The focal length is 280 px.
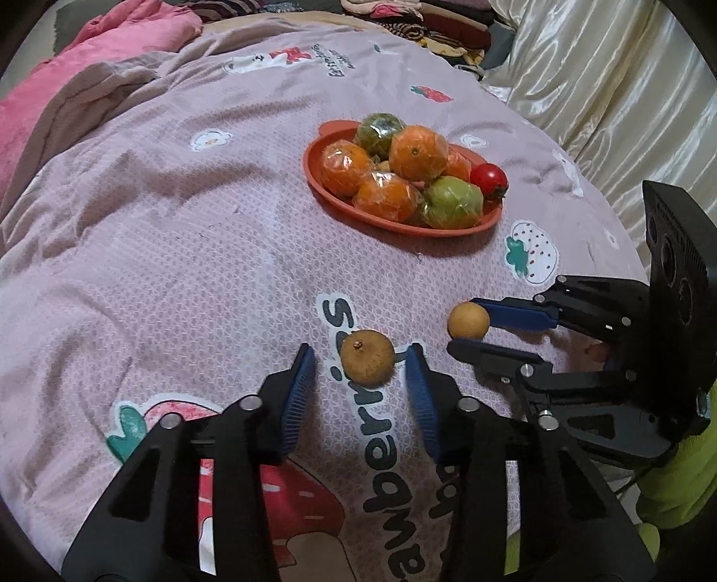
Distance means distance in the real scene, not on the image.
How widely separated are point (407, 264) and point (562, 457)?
136 mm

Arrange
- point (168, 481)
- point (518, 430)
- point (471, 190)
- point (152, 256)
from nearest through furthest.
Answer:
point (168, 481) < point (518, 430) < point (152, 256) < point (471, 190)

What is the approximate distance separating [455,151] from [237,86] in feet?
0.829

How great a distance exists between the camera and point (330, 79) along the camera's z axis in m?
0.285

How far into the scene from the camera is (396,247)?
0.173m

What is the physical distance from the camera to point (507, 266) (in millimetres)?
188

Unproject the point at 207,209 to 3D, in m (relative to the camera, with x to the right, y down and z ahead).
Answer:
(-0.100, -0.051, 0.158)

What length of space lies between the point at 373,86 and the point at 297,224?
27.3 centimetres

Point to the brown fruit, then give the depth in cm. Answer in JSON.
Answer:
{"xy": [368, 363], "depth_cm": 12.1}

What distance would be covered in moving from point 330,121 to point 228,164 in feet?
0.347

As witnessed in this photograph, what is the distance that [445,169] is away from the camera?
0.188 m

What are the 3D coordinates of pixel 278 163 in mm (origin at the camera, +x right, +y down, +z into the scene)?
(-60, -92, 186)

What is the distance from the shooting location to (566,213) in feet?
0.849

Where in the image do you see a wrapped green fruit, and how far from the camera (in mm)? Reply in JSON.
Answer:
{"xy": [453, 202], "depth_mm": 161}

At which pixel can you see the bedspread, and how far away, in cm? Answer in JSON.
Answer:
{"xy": [179, 269], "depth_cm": 12.6}

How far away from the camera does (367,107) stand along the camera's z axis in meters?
0.255

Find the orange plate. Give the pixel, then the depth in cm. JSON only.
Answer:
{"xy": [314, 179], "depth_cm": 17.5}

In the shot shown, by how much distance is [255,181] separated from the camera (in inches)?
6.79

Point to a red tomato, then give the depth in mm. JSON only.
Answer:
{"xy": [490, 179], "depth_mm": 176}

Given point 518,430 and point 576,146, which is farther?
point 576,146

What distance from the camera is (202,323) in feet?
0.382

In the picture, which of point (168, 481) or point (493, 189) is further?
point (493, 189)
